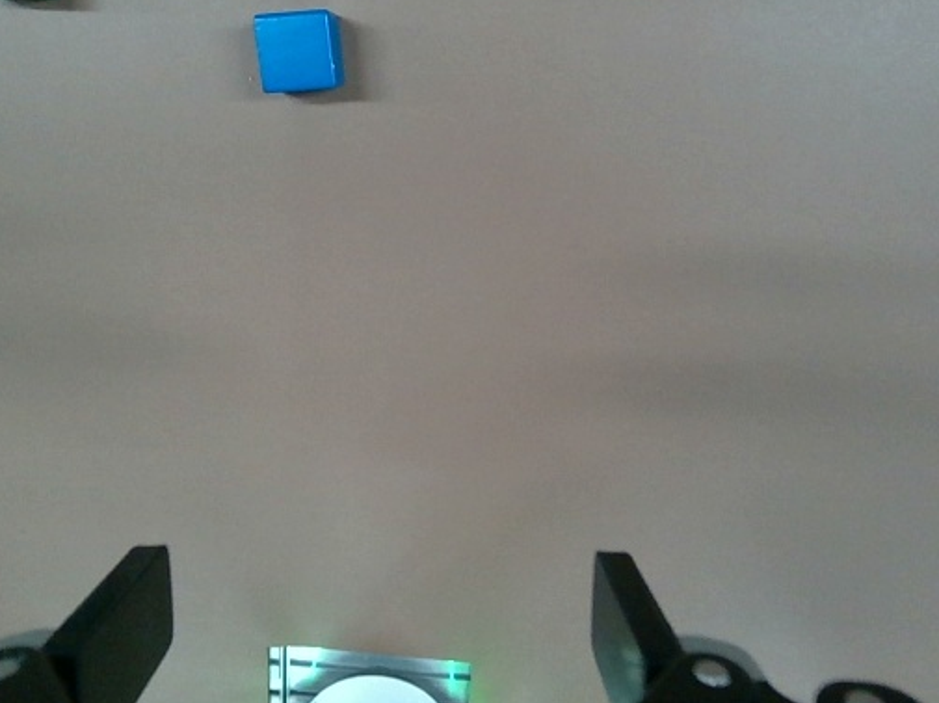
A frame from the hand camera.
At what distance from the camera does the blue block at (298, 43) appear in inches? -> 18.5 inches
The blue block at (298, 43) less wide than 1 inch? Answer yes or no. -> no
